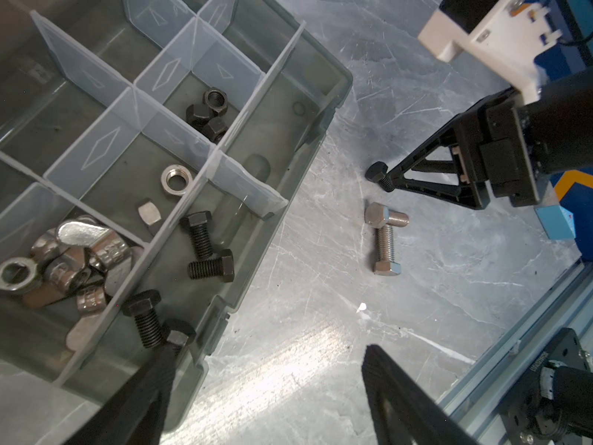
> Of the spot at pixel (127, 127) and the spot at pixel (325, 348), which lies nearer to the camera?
spot at pixel (127, 127)
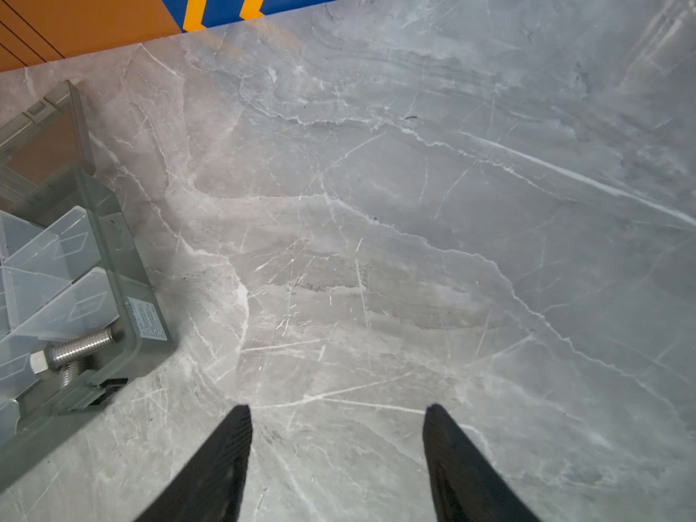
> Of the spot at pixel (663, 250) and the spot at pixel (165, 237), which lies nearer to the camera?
spot at pixel (663, 250)
